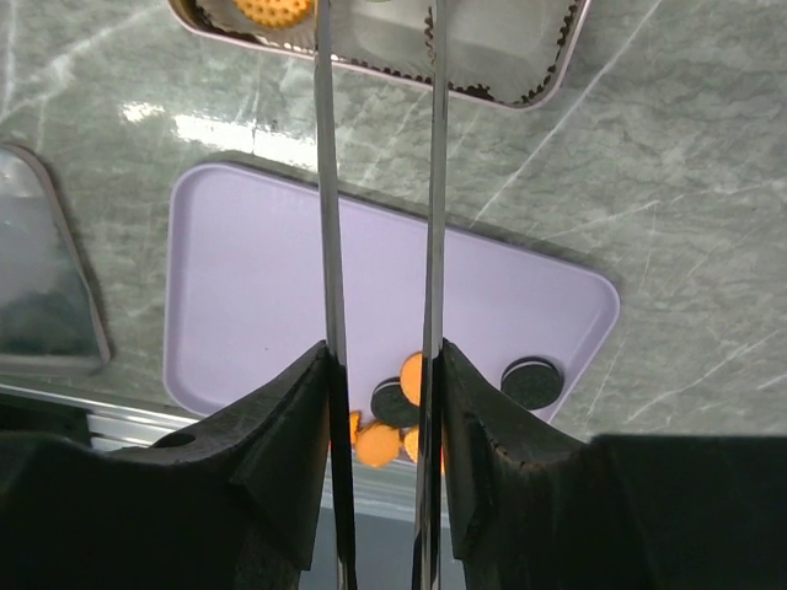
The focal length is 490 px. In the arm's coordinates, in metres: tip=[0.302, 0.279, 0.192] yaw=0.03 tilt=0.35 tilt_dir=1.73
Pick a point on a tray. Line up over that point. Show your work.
Tray: at (244, 277)
Where the gripper would land: (410, 179)
Error right in the picture ≈ -0.117 m
Error up in the picture ≈ -0.071 m
Picture right, in the arm's axes = (cos(yaw), sin(yaw)) = (cos(0.03), sin(0.03)) = (1.000, 0.030)
Picture up, in the arm's axes = (-sin(yaw), cos(yaw)) = (-0.030, 1.000)
Move = error right · picture right + error up · picture up = -0.117 · (1.000, 0.030) + (-0.071) · (-0.030, 1.000) = (-0.115, -0.075) m
New position = tip + move = (0.302, 0.279) + (-0.115, -0.075) = (0.187, 0.204) m
Distance to move = √((-0.115)² + (-0.075)²) = 0.137 m
Lined up before the move (within 0.02 m)? 0.137 ≥ 0.02, so no
